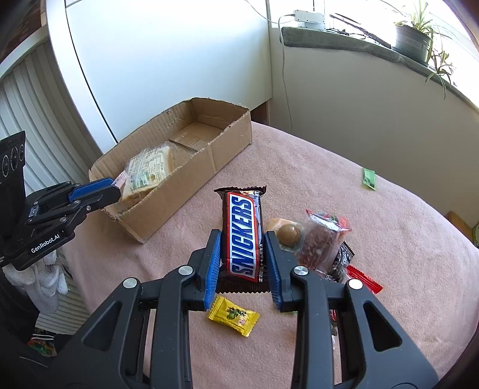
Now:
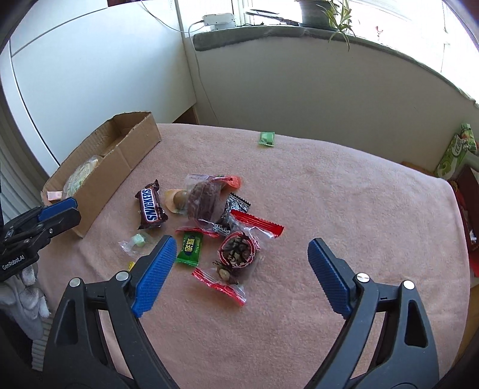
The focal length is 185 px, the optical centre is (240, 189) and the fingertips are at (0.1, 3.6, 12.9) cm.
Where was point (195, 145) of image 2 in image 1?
[296, 164]
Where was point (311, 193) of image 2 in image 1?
[401, 252]
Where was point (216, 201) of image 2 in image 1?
[332, 250]
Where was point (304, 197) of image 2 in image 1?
[396, 255]
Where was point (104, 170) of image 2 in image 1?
[188, 171]
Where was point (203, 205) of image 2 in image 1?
[323, 255]
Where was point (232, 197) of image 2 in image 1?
[343, 245]
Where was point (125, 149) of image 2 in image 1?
[216, 149]
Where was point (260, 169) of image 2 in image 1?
[364, 215]
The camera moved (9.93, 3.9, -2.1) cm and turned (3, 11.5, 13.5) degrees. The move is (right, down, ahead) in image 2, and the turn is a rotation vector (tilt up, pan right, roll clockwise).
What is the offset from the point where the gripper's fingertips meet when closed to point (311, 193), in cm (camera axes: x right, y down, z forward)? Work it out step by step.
In image 1: (401, 252)
Lens distortion: too large to triangulate
Depth ~ 21.7 cm
Right of the camera ~ 8.8 cm
Down from the camera ~ 0.5 cm
From the fingertips = (right, down, depth) - fingertips = (8.8, 0.5, 21.7) - (0.1, 3.6, 12.9) = (8.7, -3.1, 8.8) cm
Would the fingertips close on that exact spot? no
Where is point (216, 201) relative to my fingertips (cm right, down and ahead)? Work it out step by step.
In image 1: (332, 250)
Lens distortion: too large to triangulate
Depth ~ 20.2 cm
Right of the camera = (x - centre x) * depth / focal length = (216 - 240) * 20.2 / 185 = -2.6 cm
Down from the camera = (y - centre y) * depth / focal length = (201 - 189) * 20.2 / 185 = 1.3 cm
From the fingertips = (right, down, depth) - fingertips = (-2.6, 1.3, 20.2) - (0.1, 3.6, 12.9) = (-2.7, -2.3, 7.3) cm
Would the fingertips close on that exact spot? no
